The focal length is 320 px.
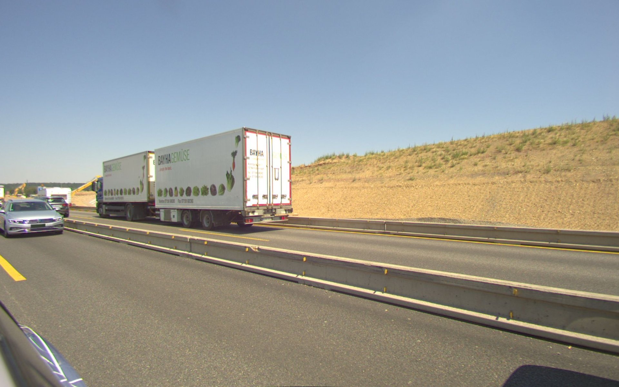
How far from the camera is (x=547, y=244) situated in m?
8.91

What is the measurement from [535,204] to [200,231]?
29341 millimetres

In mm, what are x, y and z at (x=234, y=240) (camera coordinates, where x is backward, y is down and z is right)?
(-11057, 1615, -2406)

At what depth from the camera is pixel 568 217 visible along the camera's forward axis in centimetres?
2614

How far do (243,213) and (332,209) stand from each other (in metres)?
29.7

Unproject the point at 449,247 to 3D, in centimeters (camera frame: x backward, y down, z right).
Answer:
(-897, 150, 403)

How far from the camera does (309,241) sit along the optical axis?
10.6m

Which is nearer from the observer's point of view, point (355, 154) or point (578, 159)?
point (578, 159)

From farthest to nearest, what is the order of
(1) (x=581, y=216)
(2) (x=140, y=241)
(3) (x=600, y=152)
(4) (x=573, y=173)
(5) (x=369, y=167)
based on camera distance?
1. (5) (x=369, y=167)
2. (3) (x=600, y=152)
3. (4) (x=573, y=173)
4. (1) (x=581, y=216)
5. (2) (x=140, y=241)

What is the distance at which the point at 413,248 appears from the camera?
351 inches

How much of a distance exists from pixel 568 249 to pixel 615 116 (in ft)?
147

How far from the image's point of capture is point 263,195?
1195 cm

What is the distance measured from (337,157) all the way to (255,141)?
2410 inches

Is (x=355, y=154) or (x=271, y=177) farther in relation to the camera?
(x=355, y=154)

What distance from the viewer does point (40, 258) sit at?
8.16 meters

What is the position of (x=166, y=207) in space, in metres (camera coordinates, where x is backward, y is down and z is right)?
(-16.46, 0.74, -7.05)

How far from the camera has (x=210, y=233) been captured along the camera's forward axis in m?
13.5

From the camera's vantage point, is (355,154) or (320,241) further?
(355,154)

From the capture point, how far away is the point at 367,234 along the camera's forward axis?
12291mm

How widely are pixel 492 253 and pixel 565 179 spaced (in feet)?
99.2

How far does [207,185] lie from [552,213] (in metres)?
28.4

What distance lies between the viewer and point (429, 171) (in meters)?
46.1

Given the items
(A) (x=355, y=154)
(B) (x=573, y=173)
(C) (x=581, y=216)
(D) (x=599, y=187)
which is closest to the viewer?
(C) (x=581, y=216)
